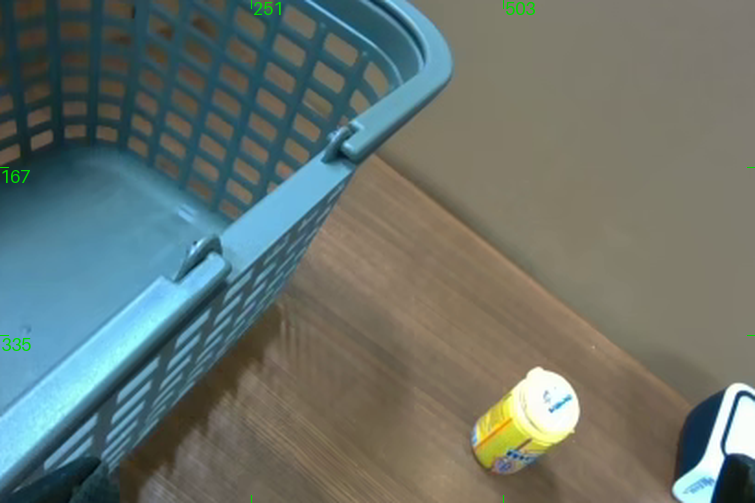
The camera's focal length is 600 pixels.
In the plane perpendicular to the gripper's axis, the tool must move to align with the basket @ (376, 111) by 0.019 metres left and 0.016 metres up.
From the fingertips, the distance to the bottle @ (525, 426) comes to 0.400 metres.
